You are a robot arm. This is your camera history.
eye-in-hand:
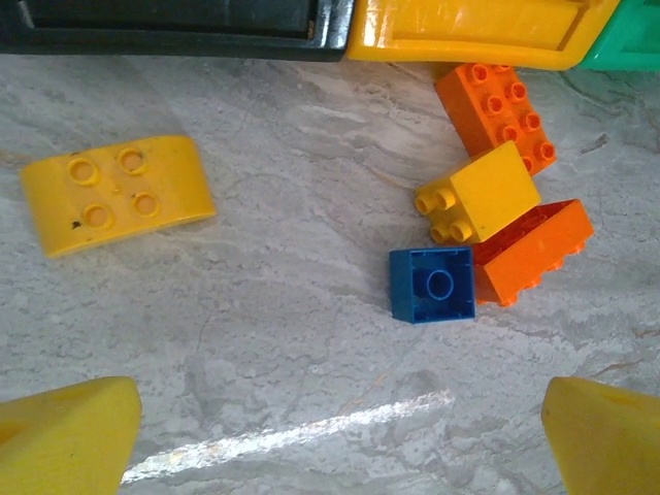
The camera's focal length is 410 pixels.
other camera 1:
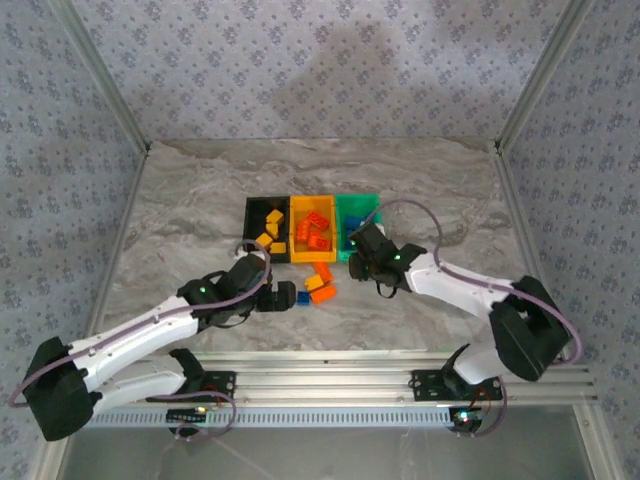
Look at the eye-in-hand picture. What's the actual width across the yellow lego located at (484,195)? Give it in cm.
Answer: The breadth of the yellow lego located at (484,195) is about 3.2 cm.
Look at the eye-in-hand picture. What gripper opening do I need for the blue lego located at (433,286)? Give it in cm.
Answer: Width-wise, the blue lego located at (433,286) comes in at 3.7 cm.
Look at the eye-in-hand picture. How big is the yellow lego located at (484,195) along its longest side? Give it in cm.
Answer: The longest side of the yellow lego located at (484,195) is approximately 4.8 cm.
